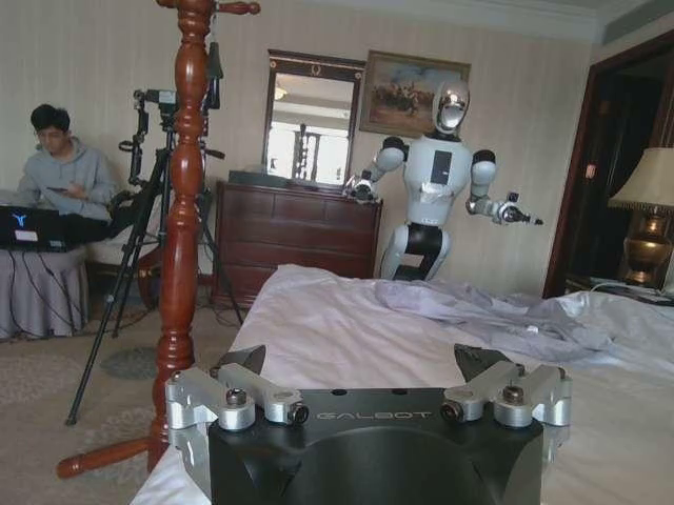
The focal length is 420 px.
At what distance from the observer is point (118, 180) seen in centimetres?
329.8

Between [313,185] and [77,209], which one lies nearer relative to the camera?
[77,209]

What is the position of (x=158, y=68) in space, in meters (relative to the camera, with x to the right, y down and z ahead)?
(-1.382, -1.454, 3.156)

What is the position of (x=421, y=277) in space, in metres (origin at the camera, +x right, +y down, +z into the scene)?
(0.439, 0.100, 2.201)

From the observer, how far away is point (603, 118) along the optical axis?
321.1cm

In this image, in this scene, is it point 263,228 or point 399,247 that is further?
point 263,228

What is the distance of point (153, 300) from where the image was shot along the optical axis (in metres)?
2.776

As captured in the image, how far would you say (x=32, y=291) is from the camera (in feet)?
6.743

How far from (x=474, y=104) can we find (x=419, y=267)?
178.6cm

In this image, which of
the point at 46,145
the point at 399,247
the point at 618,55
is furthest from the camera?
the point at 618,55

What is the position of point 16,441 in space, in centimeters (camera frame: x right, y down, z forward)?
(-105.6, 60.0, 135.0)

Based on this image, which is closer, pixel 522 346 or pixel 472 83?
pixel 522 346

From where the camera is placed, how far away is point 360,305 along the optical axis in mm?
1203

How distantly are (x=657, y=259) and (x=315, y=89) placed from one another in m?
2.492

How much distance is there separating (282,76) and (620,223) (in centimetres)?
290.6

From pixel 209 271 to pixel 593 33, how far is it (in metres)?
3.597

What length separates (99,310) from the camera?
254.5 cm

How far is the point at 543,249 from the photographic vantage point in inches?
138.79

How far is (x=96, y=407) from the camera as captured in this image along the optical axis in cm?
158.4

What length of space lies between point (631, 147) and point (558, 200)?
0.623 m

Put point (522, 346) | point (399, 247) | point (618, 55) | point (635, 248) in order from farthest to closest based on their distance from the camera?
point (618, 55) → point (635, 248) → point (399, 247) → point (522, 346)

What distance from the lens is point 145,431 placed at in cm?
148.1

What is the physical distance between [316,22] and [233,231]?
68.04 inches
